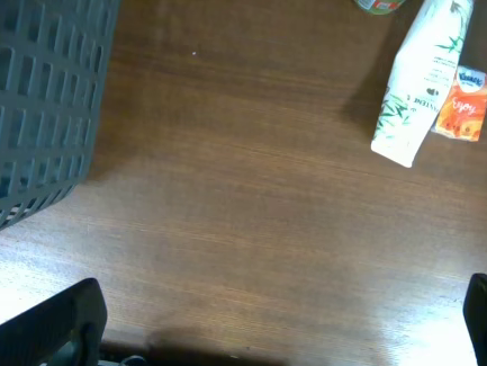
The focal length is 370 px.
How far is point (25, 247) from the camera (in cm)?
41.2
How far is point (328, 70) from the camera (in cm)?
41.7
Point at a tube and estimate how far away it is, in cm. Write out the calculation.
Location: (430, 50)
Endpoints: (398, 53), (454, 71)
Size in pixels = sqrt((454 - 398)**2 + (71 - 53)**2) = 59 px
Actual size ~ 6.3 cm
Depth = focal length * actual size / size in pixels = 370 * 6.3 / 59 = 39.5 cm
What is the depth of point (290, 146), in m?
0.420
